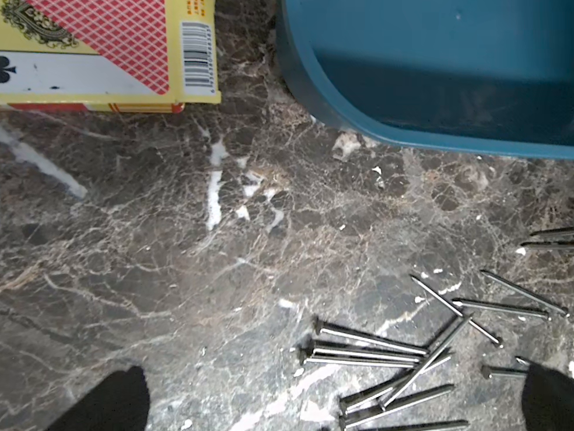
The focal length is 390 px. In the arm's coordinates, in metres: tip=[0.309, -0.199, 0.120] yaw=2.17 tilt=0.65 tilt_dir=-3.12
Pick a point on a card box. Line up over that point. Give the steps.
Card box: at (46, 7)
Going straight down, the gripper lands at: (255, 290)
Gap right in the image ≈ -0.083 m
Gap up in the image ≈ 0.110 m
Image right, in the arm's axes = (cos(yaw), sin(yaw)) = (cos(2.17), sin(2.17)) = (-0.564, 0.826)
Image up, in the arm's axes = (-sin(yaw), cos(yaw)) = (-0.826, -0.564)
Move = gap right × image right + gap up × image up = -0.083 × (-0.564, 0.826) + 0.110 × (-0.826, -0.564) = (-0.044, -0.131) m
Target = tip + move = (0.309, -0.199) + (-0.044, -0.131) = (0.265, -0.330) m
Distance to move = √((-0.044)² + (-0.131)²) = 0.138 m
Lined up before the move (within 0.02 m)? 0.138 ≥ 0.02, so no
